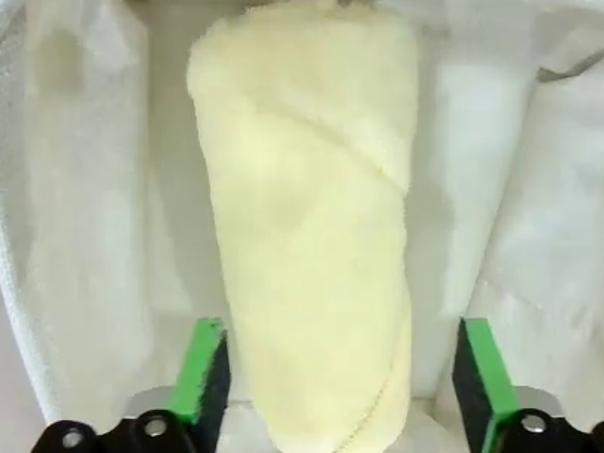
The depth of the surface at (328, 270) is 188 mm.
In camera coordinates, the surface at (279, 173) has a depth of 171 mm.
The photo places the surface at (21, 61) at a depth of 115 mm.
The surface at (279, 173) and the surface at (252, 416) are 192 mm apart.
